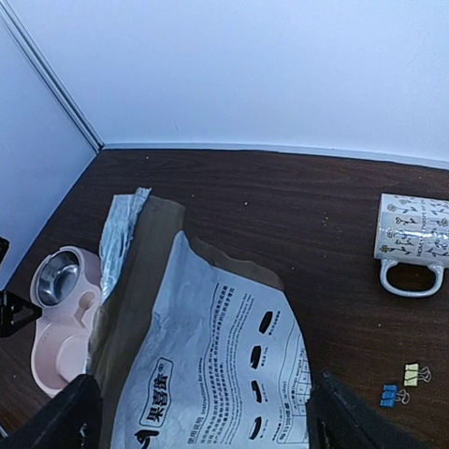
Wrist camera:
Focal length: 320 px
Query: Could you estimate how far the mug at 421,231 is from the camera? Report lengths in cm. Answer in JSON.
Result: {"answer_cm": 31.2}
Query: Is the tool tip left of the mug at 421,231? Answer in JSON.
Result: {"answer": true}
